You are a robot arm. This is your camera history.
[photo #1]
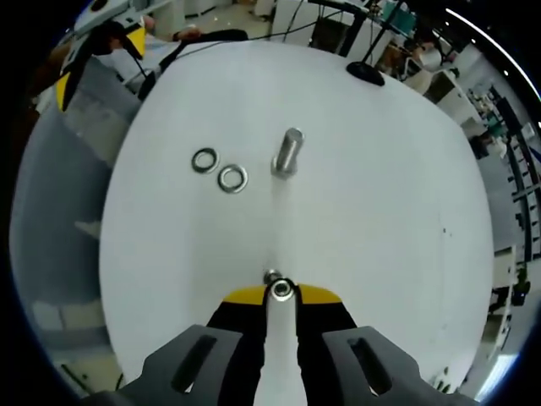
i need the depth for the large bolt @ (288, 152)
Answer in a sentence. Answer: In camera coordinates, the large bolt @ (288, 152) has a depth of 16.6 cm.
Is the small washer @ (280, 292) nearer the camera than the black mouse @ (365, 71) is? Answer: yes
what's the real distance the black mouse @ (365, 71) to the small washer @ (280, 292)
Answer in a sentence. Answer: The estimated distance from the small washer @ (280, 292) to the black mouse @ (365, 71) is 46.2 cm.
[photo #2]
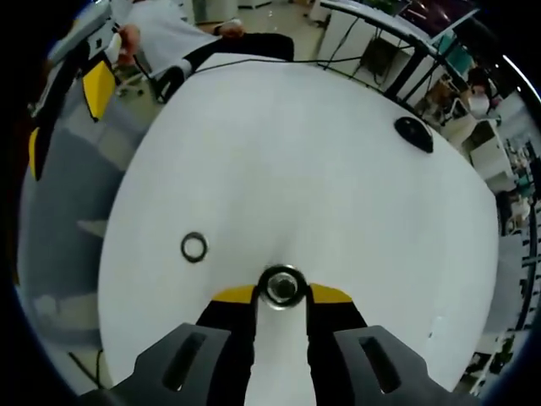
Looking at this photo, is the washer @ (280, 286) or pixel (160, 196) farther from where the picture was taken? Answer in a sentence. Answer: Of the washer @ (280, 286) and pixel (160, 196), the more distant from the viewpoint is pixel (160, 196).
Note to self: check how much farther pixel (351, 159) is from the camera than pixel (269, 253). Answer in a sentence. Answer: The offset in depth of pixel (351, 159) relative to pixel (269, 253) is 4.0 cm.
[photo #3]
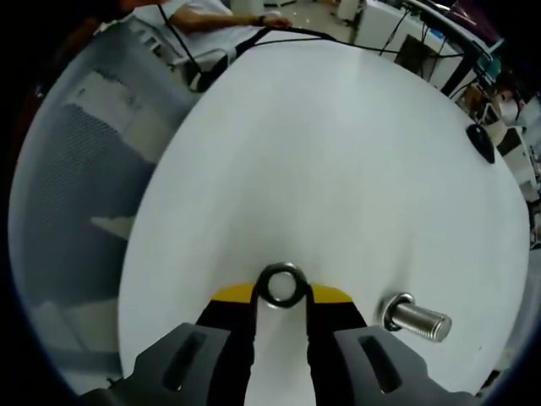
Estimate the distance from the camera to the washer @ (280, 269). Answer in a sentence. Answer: The camera sees the washer @ (280, 269) at a depth of 12.4 cm.
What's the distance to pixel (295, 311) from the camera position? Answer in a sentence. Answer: Looking through the camera, pixel (295, 311) is about 11.6 cm away.
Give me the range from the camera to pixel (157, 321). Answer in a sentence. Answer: In camera coordinates, pixel (157, 321) has a depth of 11.4 cm.
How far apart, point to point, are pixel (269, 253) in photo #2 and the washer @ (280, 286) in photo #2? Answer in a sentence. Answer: Measured in 3D, the distance from pixel (269, 253) in photo #2 to the washer @ (280, 286) in photo #2 is 7.0 cm.
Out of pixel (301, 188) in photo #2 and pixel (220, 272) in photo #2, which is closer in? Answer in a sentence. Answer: Between pixel (301, 188) in photo #2 and pixel (220, 272) in photo #2, the one closer to the camera is pixel (220, 272) in photo #2.
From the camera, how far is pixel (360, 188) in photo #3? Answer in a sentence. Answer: Pixel (360, 188) in photo #3 has a depth from the camera of 13.7 cm.
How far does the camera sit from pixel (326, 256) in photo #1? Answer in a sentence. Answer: The z-distance from the camera to pixel (326, 256) in photo #1 is 19.1 cm.
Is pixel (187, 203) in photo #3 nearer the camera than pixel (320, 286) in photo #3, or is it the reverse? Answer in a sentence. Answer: Out of pixel (187, 203) in photo #3 and pixel (320, 286) in photo #3, closest to the camera is pixel (320, 286) in photo #3.
